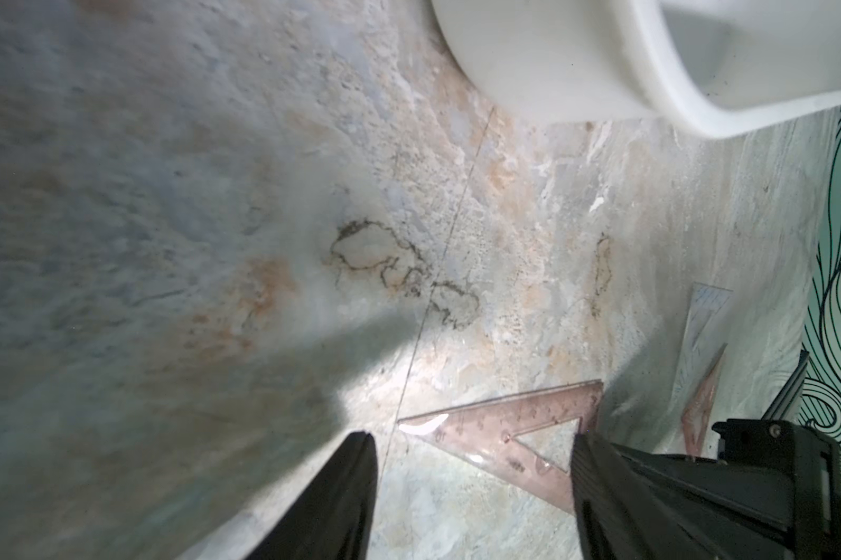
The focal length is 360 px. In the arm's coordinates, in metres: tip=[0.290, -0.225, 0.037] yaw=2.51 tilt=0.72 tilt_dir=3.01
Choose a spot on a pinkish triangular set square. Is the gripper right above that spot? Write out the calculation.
Pinkish triangular set square: pixel (506, 419)
Spot straight below the gripper: (419, 399)
Gap right in the image ≈ 0.040 m
Gap up in the image ≈ -0.023 m
Image right, in the arm's axes = (cos(yaw), sin(yaw)) = (cos(2.51), sin(2.51)) = (-0.807, 0.590)
Image up, in the arm's axes = (-sin(yaw), cos(yaw)) = (-0.590, -0.807)
Move = gap right × image right + gap up × image up = 0.040 × (-0.807, 0.590) + (-0.023) × (-0.590, -0.807) = (-0.019, 0.042) m
Target = tip + move = (0.290, -0.225) + (-0.019, 0.042) = (0.271, -0.183) m
Distance to move = √((-0.019)² + 0.042²) = 0.046 m
Lined up (within 0.02 m)? 0.046 ≥ 0.02, so no
